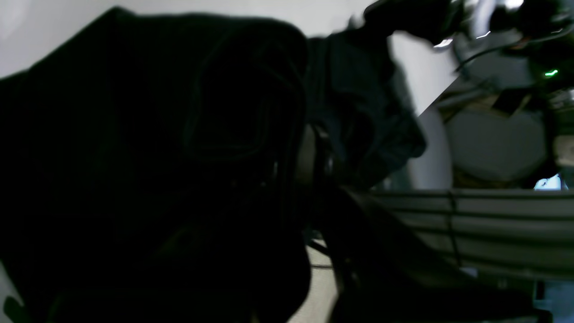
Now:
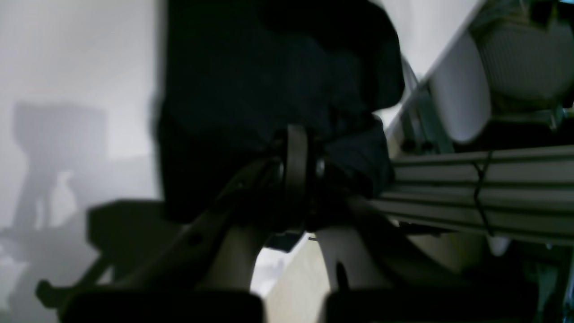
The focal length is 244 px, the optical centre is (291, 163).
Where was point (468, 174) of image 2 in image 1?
[442, 205]
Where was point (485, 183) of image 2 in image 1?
[457, 213]
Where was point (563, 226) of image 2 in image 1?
[521, 254]
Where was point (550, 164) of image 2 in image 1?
[509, 202]
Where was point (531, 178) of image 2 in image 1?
[494, 211]
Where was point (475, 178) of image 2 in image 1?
[448, 208]
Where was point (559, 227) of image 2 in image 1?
[518, 255]
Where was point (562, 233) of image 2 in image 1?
[520, 261]
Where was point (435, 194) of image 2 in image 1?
[414, 219]
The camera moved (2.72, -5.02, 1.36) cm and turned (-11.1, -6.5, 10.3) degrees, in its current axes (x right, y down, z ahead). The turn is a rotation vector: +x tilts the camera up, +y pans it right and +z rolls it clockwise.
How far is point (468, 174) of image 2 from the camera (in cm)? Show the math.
In image 1: (442, 205)
Lens distortion: small
Corrected for the turn = (442, 205) rotated by (11.1, 6.5, -10.3) degrees = (484, 127)
Parallax in y = 127 − 174 = -47 px
Pixels from centre = 127 − 163 = -36 px
Depth = (focal length × move down − pixels from centre × move ahead) / parallax = (244 × (-5.02) − (-36) × 1.36) / (-47) = (-1224.88 − (-48.96)) / (-47) = -1175.92 / (-47) = 25.0 cm
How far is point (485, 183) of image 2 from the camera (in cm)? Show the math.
In image 1: (457, 213)
Lens distortion: small
Corrected for the turn = (457, 213) rotated by (11.1, 6.5, -10.3) degrees = (502, 132)
Parallax in y = 132 − 183 = -51 px
Pixels from centre = 132 − 163 = -31 px
Depth = (focal length × move down − pixels from centre × move ahead) / parallax = (244 × (-5.02) − (-31) × 1.36) / (-51) = (-1224.88 − (-42.16)) / (-51) = -1182.72 / (-51) = 23.2 cm
